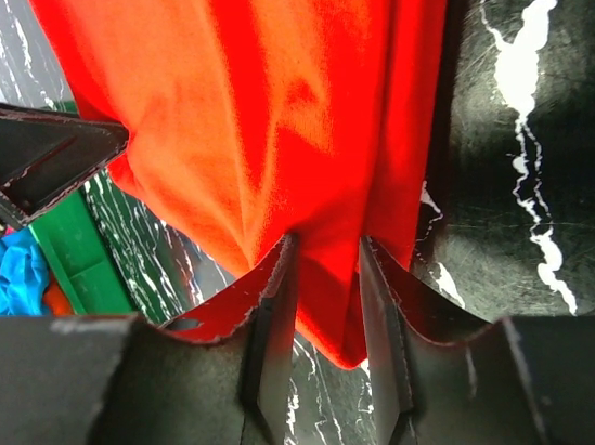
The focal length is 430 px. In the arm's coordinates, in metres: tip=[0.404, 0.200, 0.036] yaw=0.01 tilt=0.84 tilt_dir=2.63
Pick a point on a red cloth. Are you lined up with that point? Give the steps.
Red cloth: at (264, 55)
Where the gripper would land if lowered straight down: (327, 245)
Gap right in the picture: about -0.029 m
Gap up in the picture: about 0.061 m
Picture right, in the arm's axes = (cos(yaw), sin(yaw)) = (cos(0.01), sin(0.01)) = (1.000, 0.010)
Picture up, in the arm's axes = (-sin(yaw), cos(yaw)) = (-0.010, 1.000)
Move = gap right * picture right + gap up * picture up = -0.029 * (1.000, 0.010) + 0.061 * (-0.010, 1.000) = (-0.030, 0.061) m
Goal = tip + move = (0.404, 0.200) + (-0.030, 0.061) = (0.374, 0.261) m
Length of the move = sqrt((-0.030)^2 + 0.061^2) = 0.068 m
Lined up (within 0.02 m)? 0.068 >= 0.02, so no
